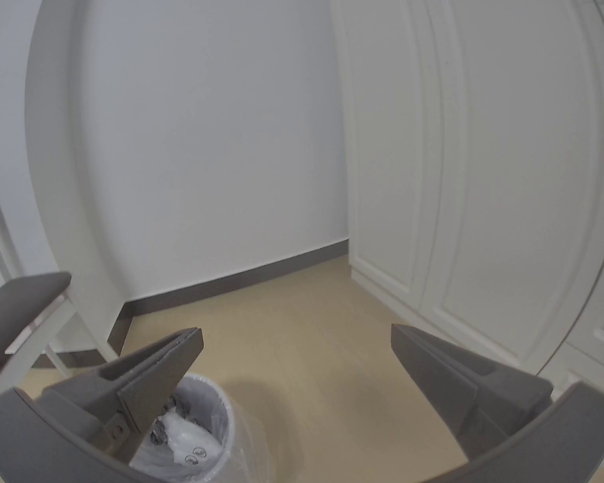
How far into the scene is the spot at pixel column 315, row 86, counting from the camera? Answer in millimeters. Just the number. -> 788
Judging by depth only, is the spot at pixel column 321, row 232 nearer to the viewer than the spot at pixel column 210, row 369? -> Nope.
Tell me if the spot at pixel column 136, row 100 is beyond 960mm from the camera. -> Nope.
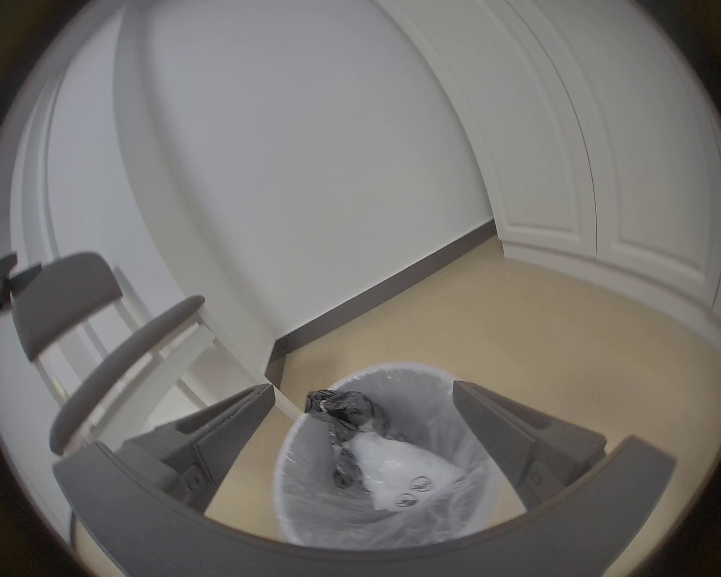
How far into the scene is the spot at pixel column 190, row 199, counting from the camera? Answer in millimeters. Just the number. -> 576
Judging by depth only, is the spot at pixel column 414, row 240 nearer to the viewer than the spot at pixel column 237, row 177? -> Nope.
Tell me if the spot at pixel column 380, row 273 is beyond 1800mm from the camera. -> Nope.
